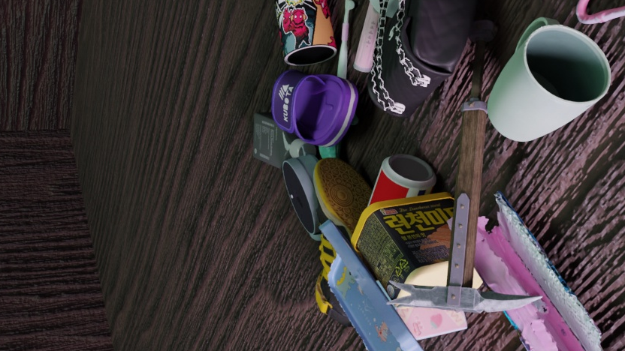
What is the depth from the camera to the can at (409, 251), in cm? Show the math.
Edges: (394, 199), (394, 297)
Physical span parallel to the image plane ~ 11.2 cm
Span in the image = 297 - 199 = 98 px
Focal length ~ 690 px
Depth = focal length * physical span / span in the image = 690 * 11.2 / 98 = 78.9 cm
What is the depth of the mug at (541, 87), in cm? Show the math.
Edges: (581, 32), (517, 141)
Physical span parallel to the image plane ~ 12.1 cm
Span in the image = sqrt((581 - 517)**2 + (141 - 32)**2) = 126 px
Depth = focal length * physical span / span in the image = 690 * 12.1 / 126 = 66.3 cm
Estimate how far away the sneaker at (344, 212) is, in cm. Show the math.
Edges: (341, 159), (341, 324)
Physical span parallel to the image plane ~ 23.5 cm
Span in the image = 324 - 159 = 165 px
Depth = focal length * physical span / span in the image = 690 * 23.5 / 165 = 98.3 cm
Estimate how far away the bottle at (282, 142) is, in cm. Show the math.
Edges: (255, 113), (314, 155)
Physical span parallel to the image plane ~ 12.4 cm
Span in the image = sqrt((314 - 255)**2 + (155 - 113)**2) = 72 px
Depth = focal length * physical span / span in the image = 690 * 12.4 / 72 = 118.8 cm
